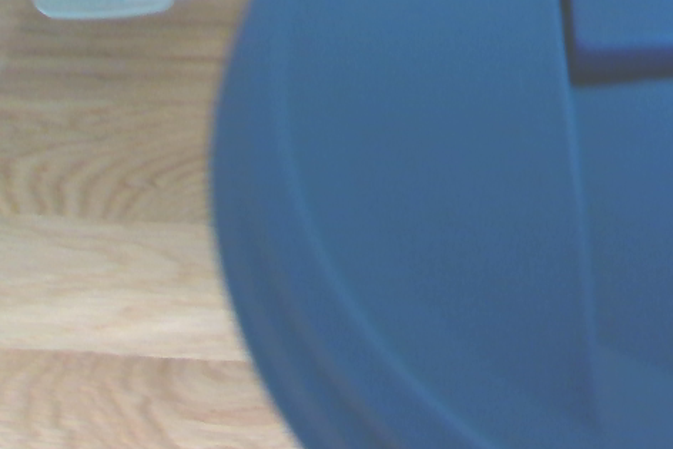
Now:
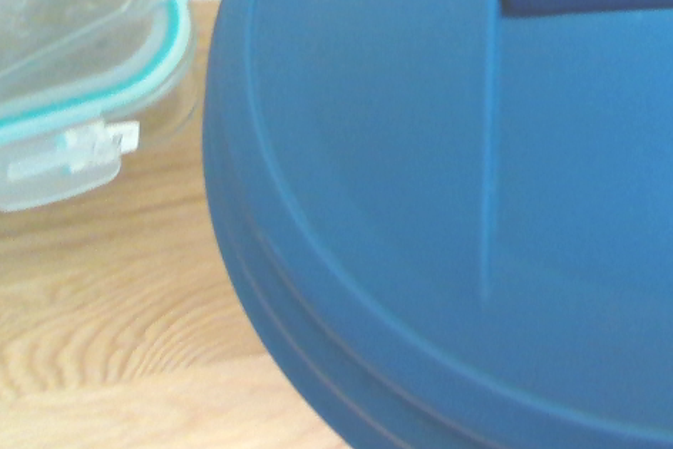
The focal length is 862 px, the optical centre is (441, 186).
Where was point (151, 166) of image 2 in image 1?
[203, 17]
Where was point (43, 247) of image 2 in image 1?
[76, 72]
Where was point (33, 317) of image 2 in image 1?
[49, 137]
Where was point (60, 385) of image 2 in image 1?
[58, 211]
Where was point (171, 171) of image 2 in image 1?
[223, 30]
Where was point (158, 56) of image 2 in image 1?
out of view
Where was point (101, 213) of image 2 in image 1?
[143, 53]
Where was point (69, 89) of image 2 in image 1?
out of view
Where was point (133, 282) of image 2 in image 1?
[157, 128]
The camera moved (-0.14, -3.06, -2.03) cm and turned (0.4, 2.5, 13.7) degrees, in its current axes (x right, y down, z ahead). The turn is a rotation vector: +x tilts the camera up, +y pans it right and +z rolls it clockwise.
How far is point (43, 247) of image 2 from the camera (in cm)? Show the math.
In image 1: (76, 72)
Lens distortion: small
Without the rotation = (76, 72) rotated by (-0.4, -2.5, -13.7) degrees = (15, 172)
Parallax in y = 172 − 247 = -75 px
Pixels from centre = 172 − 186 = -14 px
Depth = (focal length × move down − pixels from centre × move ahead) ÷ parallax = (862 × (-3.06) − (-14) × (-2.03)) ÷ (-75) = (-2637.72 − 28.42) ÷ (-75) = -2666.14 ÷ (-75) = 35.5 cm
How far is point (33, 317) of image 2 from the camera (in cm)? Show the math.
In image 1: (49, 137)
Lens distortion: small
Without the rotation = (49, 137) rotated by (-0.4, -2.5, -13.7) degrees = (3, 243)
Parallax in y = 243 − 317 = -74 px
Pixels from centre = 243 − 186 = 57 px
Depth = (focal length × move down − pixels from centre × move ahead) ÷ parallax = (862 × (-3.06) − 57 × (-2.03)) ÷ (-74) = (-2637.72 − (-115.71)) ÷ (-74) = -2522.01 ÷ (-74) = 34.1 cm
